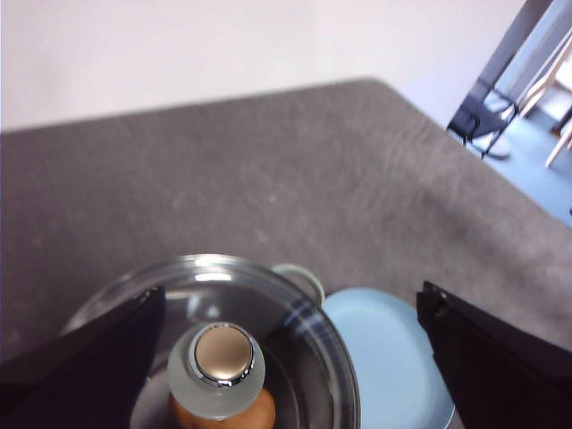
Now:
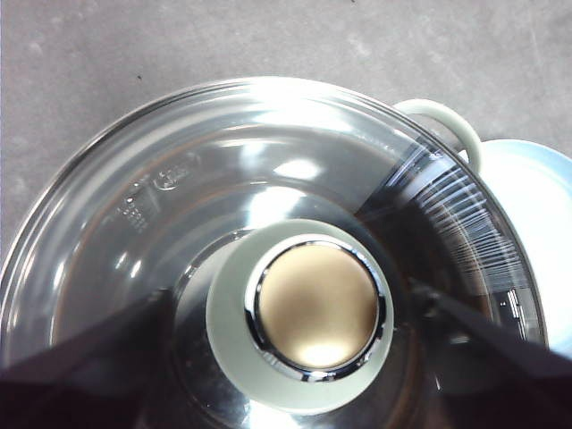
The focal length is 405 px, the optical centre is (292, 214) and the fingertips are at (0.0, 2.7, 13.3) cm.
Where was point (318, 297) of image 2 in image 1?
[222, 348]
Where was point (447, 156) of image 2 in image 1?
[306, 298]
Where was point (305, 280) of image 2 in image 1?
[216, 341]
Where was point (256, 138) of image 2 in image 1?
[195, 291]
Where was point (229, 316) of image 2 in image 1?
[181, 370]
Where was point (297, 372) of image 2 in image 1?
[215, 382]
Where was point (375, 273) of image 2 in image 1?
[252, 341]
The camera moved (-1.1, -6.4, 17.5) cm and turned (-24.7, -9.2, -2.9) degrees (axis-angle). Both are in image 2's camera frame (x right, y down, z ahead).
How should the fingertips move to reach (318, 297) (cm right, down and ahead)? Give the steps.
Same point in image 1: (222, 348)
Lens distortion: small
With the camera's turn undone = (222, 348) rotated by (24.7, 9.2, 2.9) degrees = (288, 166)
Parallax in y = 166 - 297 = -131 px
Pixels from centre = 166 - 214 = -48 px
Depth = (focal length × move down - pixels from centre × move ahead) / parallax = (405 × (-6.4) - (-48) × 17.5) / (-131) = (-2592 - (-840)) / (-131) = -1752 / (-131) = 13.4 cm
Right of the camera = (x - centre x) × depth / focal length = (318 - 292) × 13.4 / 405 = 0.9 cm
Down from the camera = (y - centre y) × depth / focal length = (297 - 214) × 13.4 / 405 = 2.7 cm
Offset = (right, down, depth) - fingertips = (0.9, 2.7, 13.4) - (0.0, 2.7, 13.3) = (0.9, 0.0, 0.1) cm
Would the fingertips close on that exact spot? yes
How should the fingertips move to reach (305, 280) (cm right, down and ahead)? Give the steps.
Same point in image 1: (216, 341)
Lens distortion: small
With the camera's turn undone = (216, 341) rotated by (24.7, 9.2, 2.9) degrees = (283, 159)
Parallax in y = 159 - 280 = -121 px
Pixels from centre = 159 - 214 = -55 px
Depth = (focal length × move down - pixels from centre × move ahead) / parallax = (405 × (-6.4) - (-55) × 17.5) / (-121) = (-2592 - (-962.5)) / (-121) = -1629.5 / (-121) = 13.5 cm
Right of the camera = (x - centre x) × depth / focal length = (305 - 292) × 13.5 / 405 = 0.4 cm
Down from the camera = (y - centre y) × depth / focal length = (280 - 214) × 13.5 / 405 = 2.2 cm
Offset = (right, down, depth) - fingertips = (0.4, 2.2, 13.5) - (0.0, 2.7, 13.3) = (0.4, -0.5, 0.2) cm
Would the fingertips close on that exact spot? yes
